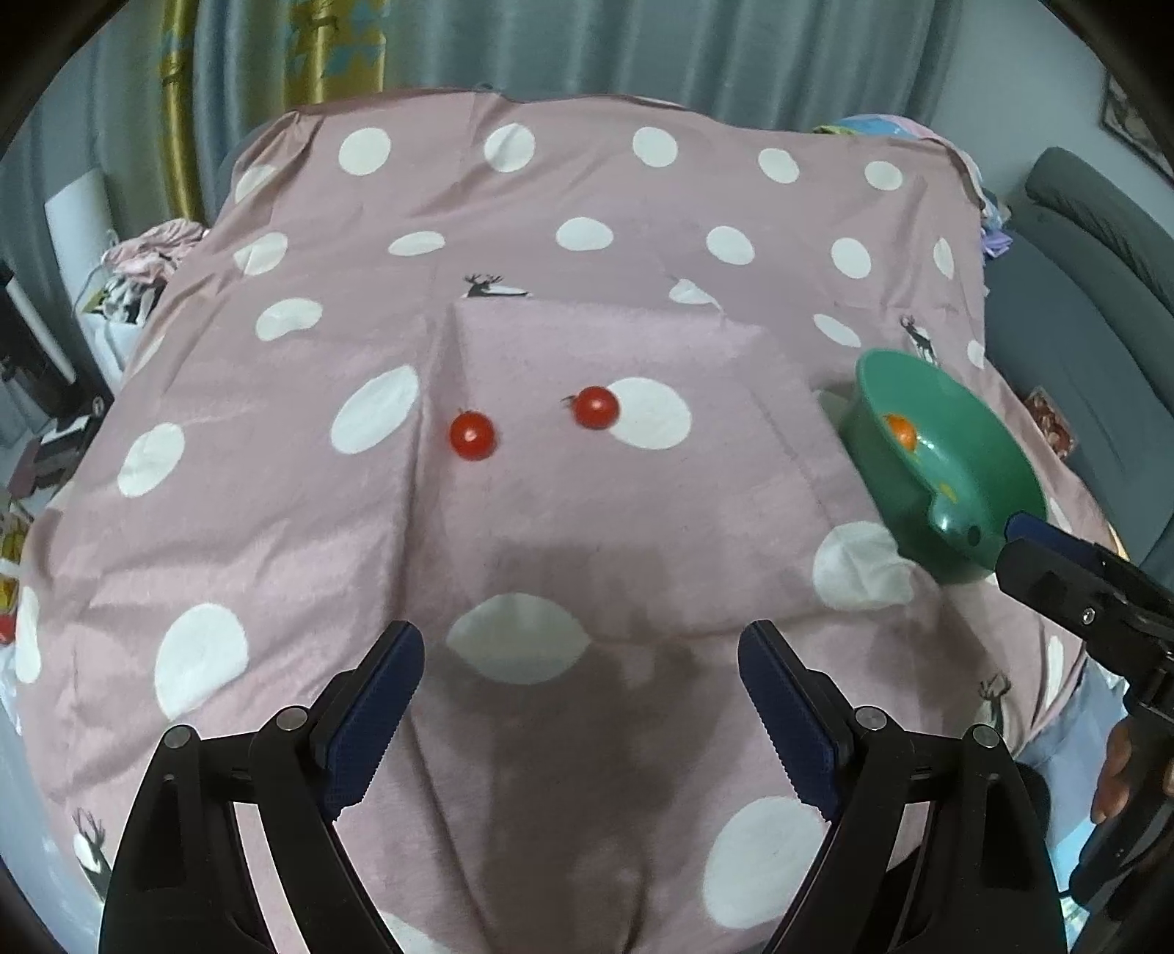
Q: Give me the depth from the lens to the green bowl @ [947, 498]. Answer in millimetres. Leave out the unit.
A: 195
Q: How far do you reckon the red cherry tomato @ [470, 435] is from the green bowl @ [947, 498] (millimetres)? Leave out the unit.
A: 280
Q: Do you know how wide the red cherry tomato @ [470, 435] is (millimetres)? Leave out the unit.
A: 27
